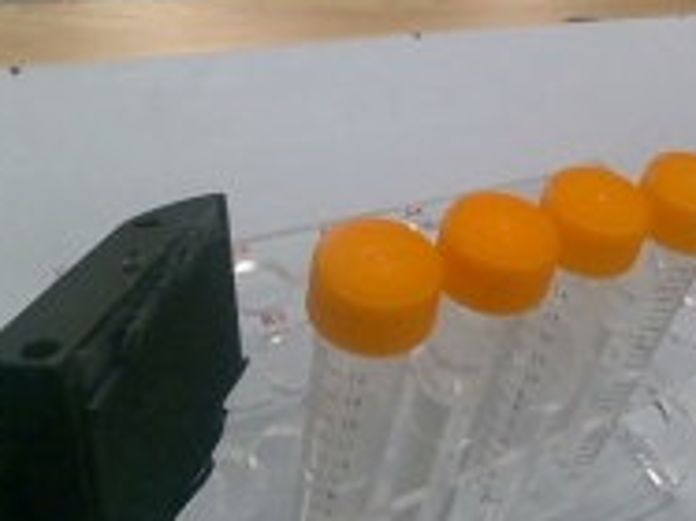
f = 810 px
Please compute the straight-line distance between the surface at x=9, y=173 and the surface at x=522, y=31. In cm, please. They're about 28.6 cm apart.
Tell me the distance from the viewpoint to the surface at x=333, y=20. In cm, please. It's 49.0 cm away.
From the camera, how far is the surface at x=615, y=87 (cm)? That's 42.6 cm.
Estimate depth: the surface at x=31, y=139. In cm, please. About 34.0 cm.
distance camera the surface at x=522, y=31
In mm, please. Approximately 462 mm.
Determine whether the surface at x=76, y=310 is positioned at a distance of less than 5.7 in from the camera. yes
